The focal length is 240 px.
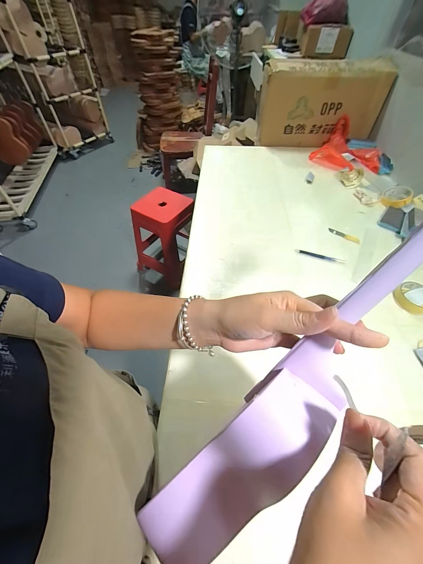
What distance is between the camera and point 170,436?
40.9cm

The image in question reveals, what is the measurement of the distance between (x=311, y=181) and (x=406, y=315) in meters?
0.599

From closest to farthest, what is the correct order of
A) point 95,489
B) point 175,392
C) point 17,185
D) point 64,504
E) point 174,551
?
1. point 64,504
2. point 95,489
3. point 174,551
4. point 175,392
5. point 17,185

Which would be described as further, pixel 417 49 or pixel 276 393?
pixel 417 49

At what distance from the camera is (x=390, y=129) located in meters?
0.966

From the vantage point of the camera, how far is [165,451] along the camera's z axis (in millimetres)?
396

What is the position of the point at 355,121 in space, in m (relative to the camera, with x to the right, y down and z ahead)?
(0.672, -0.744, 1.100)

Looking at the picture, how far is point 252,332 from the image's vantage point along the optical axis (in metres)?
0.198

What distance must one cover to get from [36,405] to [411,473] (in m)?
0.227

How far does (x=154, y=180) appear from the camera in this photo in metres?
2.353

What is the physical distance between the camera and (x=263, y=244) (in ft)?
2.379

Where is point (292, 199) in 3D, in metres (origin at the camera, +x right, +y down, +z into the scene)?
(0.292, -0.298, 0.852)

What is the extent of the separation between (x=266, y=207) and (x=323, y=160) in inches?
16.31

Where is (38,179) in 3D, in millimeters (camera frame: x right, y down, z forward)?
(-1594, -945, 2179)

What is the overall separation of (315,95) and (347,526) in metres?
1.379

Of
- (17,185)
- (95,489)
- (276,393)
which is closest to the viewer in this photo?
(95,489)

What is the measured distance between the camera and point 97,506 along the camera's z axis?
0.525ft

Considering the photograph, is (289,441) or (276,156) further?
(276,156)

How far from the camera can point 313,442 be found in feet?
0.612

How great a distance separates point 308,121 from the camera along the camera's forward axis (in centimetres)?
104.2

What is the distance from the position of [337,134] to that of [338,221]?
55.0cm

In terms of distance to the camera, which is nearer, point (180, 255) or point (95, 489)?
point (95, 489)

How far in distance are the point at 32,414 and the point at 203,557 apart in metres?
0.211
